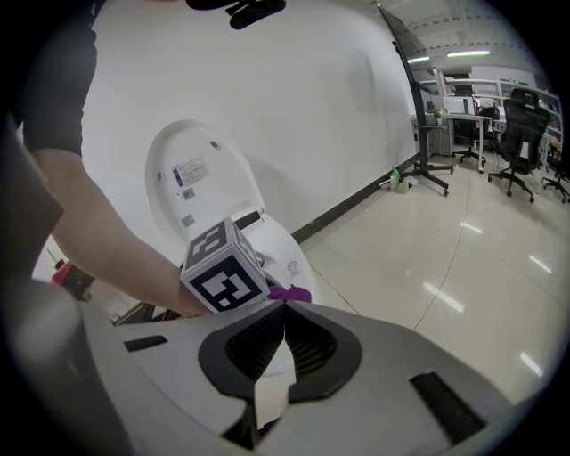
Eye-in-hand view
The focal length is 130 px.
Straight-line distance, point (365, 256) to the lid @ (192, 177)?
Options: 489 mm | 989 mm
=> 989 mm
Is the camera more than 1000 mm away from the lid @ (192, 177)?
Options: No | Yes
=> No
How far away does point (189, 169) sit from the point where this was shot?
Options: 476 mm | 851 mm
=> 476 mm
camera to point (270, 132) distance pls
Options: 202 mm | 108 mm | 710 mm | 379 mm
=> 710 mm
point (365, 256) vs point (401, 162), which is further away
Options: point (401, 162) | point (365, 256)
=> point (401, 162)
